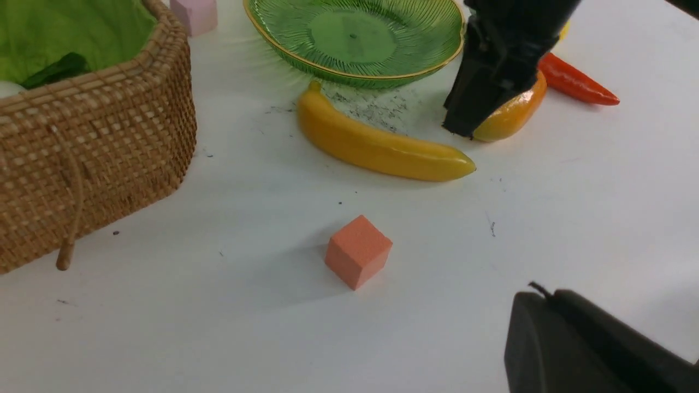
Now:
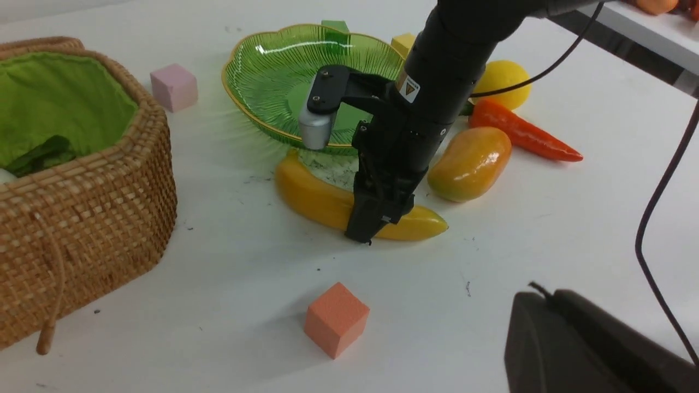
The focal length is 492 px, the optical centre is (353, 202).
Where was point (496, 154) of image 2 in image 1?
[530, 92]
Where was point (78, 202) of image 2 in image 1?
[96, 117]
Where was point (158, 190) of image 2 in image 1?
[177, 112]
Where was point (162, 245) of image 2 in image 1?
[182, 171]
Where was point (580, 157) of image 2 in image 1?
[616, 101]
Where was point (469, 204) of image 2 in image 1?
[498, 145]
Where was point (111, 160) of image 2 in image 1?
[129, 75]
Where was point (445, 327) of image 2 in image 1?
[467, 266]
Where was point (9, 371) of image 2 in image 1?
[28, 287]
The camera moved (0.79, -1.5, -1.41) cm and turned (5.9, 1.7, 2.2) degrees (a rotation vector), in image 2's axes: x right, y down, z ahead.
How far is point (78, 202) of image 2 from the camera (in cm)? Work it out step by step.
Same point in image 1: (96, 117)
Lens distortion: small
Corrected for the turn = (96, 117) rotated by (-5.9, -1.7, -2.2) degrees = (78, 178)
Parallax in y = 178 - 202 = -24 px
Pixels from centre = 178 - 202 = -24 px
Depth = (focal length * move down - pixels from centre * move ahead) / parallax = (492 * (-1.5) - (-24) * (-1.41)) / (-24) = (-738 - 33.84) / (-24) = -771.84 / (-24) = 32.2 cm
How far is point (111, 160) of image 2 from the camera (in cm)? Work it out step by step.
Same point in image 1: (129, 75)
Lens distortion: small
Corrected for the turn = (129, 75) rotated by (-5.9, -1.7, -2.2) degrees = (112, 135)
Parallax in y = 135 - 160 = -25 px
Pixels from centre = 135 - 202 = -67 px
Depth = (focal length * move down - pixels from centre * move ahead) / parallax = (492 * (-1.5) - (-67) * (-1.41)) / (-25) = (-738 - 94.47) / (-25) = -832.47 / (-25) = 33.3 cm
